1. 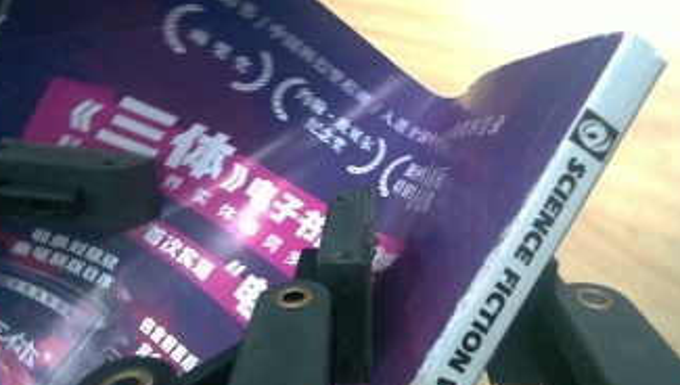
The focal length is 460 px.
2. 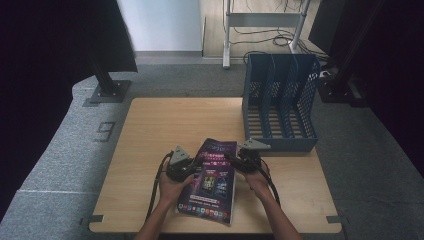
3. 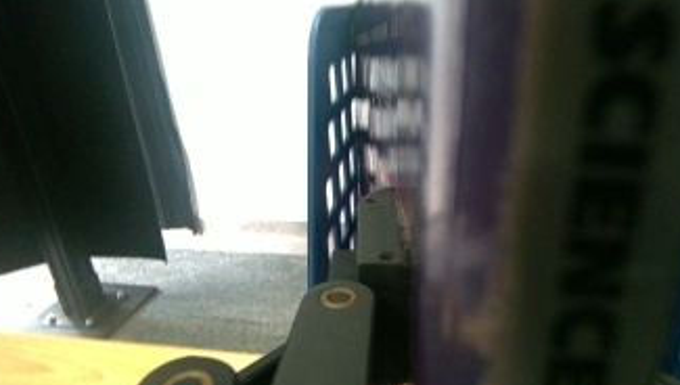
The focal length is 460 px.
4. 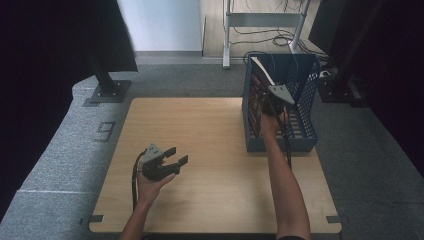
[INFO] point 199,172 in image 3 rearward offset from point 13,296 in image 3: 13.4 inches
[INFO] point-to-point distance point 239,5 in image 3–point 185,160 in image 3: 23.1 inches
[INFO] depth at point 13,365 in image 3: 16.1 inches
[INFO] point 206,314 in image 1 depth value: 5.6 inches
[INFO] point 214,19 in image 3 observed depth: 61.0 inches
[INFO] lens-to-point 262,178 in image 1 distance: 6.3 inches
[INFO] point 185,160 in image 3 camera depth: 68.0 inches
